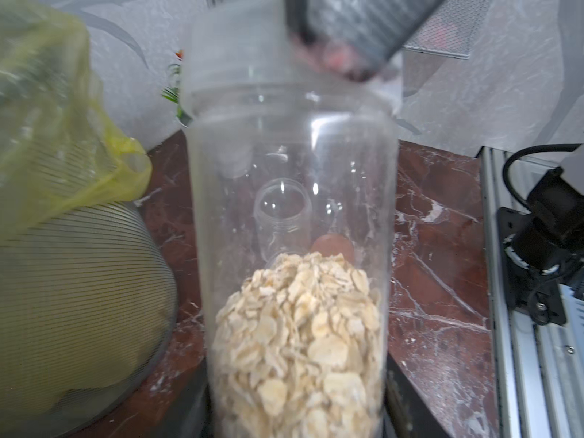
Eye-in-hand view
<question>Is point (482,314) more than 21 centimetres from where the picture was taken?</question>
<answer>yes</answer>
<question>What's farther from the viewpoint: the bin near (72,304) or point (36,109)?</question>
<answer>bin near (72,304)</answer>
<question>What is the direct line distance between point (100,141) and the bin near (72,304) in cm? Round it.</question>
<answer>12</answer>
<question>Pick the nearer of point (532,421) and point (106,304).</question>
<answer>point (106,304)</answer>
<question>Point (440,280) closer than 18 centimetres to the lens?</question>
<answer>no</answer>
